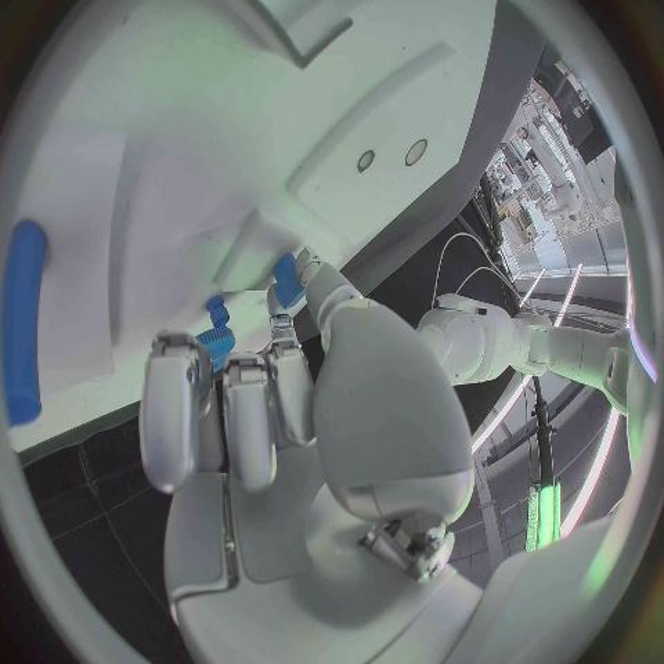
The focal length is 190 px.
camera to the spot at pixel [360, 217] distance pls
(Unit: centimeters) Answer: 14.5
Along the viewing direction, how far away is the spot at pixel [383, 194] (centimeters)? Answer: 13.4
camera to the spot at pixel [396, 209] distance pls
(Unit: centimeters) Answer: 17.6
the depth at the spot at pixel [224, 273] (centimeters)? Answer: 10.3
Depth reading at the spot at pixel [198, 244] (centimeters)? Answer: 7.6
